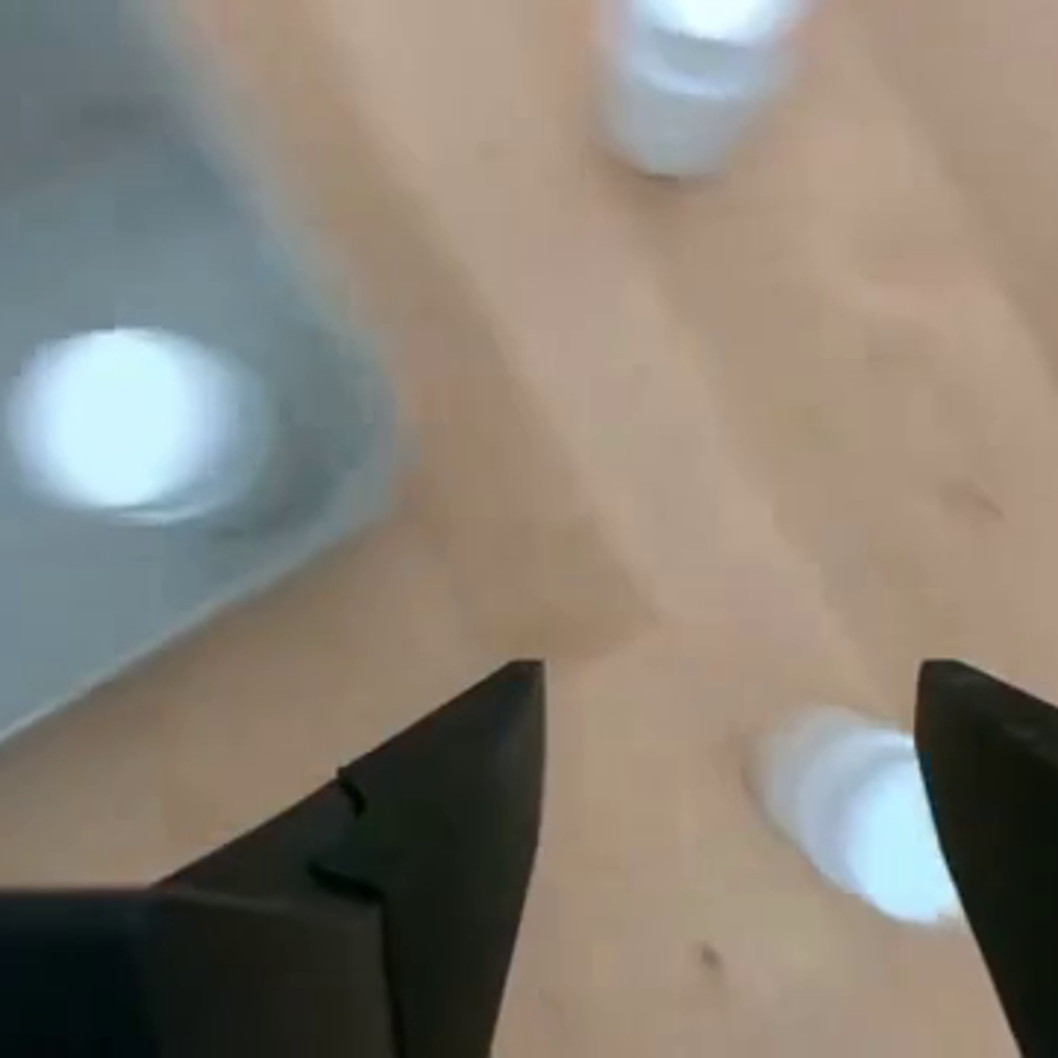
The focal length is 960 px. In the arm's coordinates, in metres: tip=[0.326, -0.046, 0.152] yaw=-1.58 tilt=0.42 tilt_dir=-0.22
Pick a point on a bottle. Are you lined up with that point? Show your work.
Bottle: pixel (700, 48)
Where the gripper would land: (618, 626)
Gap right in the picture ≈ 0.012 m
Gap up in the picture ≈ 0.131 m
Picture right, in the arm's axes = (cos(yaw), sin(yaw)) = (cos(-1.58), sin(-1.58)) = (-0.009, -1.000)
Picture up, in the arm's axes = (-sin(yaw), cos(yaw)) = (1.000, -0.009)
Move = gap right · picture right + gap up · picture up = 0.012 · (-0.009, -1.000) + 0.131 · (1.000, -0.009) = (0.131, -0.013) m
Target = tip + move = (0.326, -0.046) + (0.131, -0.013) = (0.457, -0.059) m
Distance to move = √(0.131² + (-0.013)²) = 0.132 m
Lined up (within 0.02 m)? 0.132 ≥ 0.02, so no
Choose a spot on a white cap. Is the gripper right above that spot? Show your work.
White cap: pixel (133, 412)
Where the gripper would land: (618, 626)
Gap right in the picture ≈ -0.101 m
Gap up in the picture ≈ 0.045 m
Picture right, in the arm's axes = (cos(yaw), sin(yaw)) = (cos(-1.58), sin(-1.58)) = (-0.009, -1.000)
Picture up, in the arm's axes = (-sin(yaw), cos(yaw)) = (1.000, -0.009)
Move = gap right · picture right + gap up · picture up = -0.101 · (-0.009, -1.000) + 0.045 · (1.000, -0.009) = (0.046, 0.101) m
Target = tip + move = (0.326, -0.046) + (0.046, 0.101) = (0.372, 0.055) m
Distance to move = √(0.046² + 0.101²) = 0.111 m
Lined up (within 0.02 m)? 0.111 ≥ 0.02, so no
